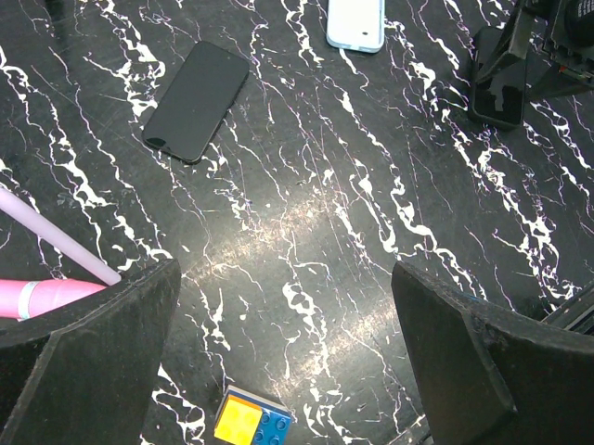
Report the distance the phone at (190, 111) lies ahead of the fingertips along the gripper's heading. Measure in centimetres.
28.7 centimetres
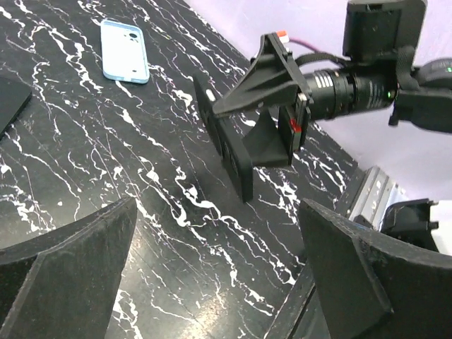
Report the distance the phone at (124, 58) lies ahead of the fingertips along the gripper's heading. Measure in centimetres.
38.9 centimetres
